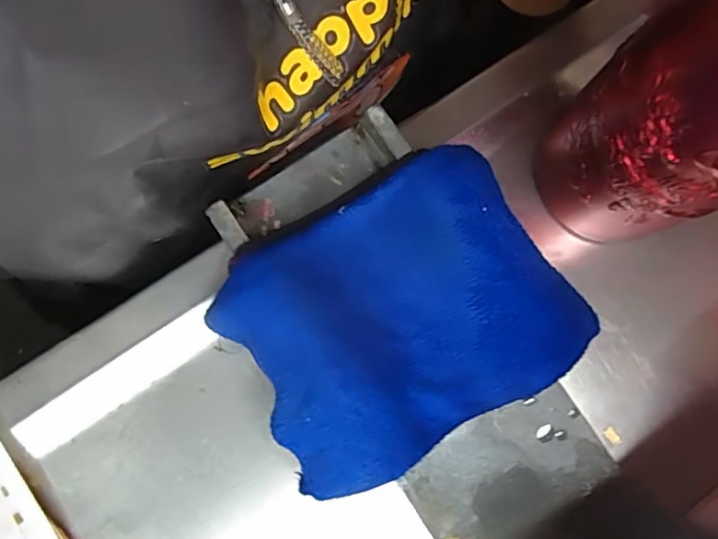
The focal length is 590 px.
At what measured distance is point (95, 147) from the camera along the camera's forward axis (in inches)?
7.85

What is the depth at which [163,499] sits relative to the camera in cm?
30.5

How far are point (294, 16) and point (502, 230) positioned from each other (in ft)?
0.434

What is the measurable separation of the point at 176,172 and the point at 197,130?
0.033 m

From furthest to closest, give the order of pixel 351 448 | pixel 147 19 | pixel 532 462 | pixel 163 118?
1. pixel 532 462
2. pixel 351 448
3. pixel 163 118
4. pixel 147 19

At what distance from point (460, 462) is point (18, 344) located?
37.0 centimetres

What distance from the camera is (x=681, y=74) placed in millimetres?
198

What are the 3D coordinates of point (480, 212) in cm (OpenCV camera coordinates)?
(5.6, -2.7, 27.5)

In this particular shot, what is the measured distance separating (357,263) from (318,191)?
0.054m

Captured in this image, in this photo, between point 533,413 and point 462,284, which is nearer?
point 462,284

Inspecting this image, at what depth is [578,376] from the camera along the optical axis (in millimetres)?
326

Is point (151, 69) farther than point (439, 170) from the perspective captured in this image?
No

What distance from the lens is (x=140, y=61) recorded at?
0.181 m

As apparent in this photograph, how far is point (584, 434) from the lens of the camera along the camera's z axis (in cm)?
30.4

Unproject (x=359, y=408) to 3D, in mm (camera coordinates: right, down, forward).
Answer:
(0, 61, 260)

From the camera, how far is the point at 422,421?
27.4 cm

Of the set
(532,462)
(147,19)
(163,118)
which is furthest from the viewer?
(532,462)

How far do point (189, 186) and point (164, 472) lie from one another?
0.496 ft

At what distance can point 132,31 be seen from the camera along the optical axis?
0.173 meters

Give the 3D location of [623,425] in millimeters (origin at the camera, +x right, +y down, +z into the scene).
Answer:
(142, 84, 318)

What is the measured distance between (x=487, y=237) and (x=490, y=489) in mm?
130

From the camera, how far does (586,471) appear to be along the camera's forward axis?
0.302 meters

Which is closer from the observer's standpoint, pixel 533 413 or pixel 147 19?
pixel 147 19
